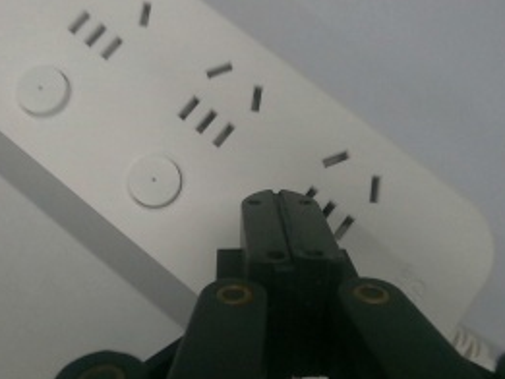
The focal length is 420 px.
Relative to the camera, the white power strip sits at a depth of 11.8 cm.
Edge to edge, the round button at column 153, row 176 spans 1.4 cm.
The round button at column 153, row 176 sits 11.5 cm from the camera.
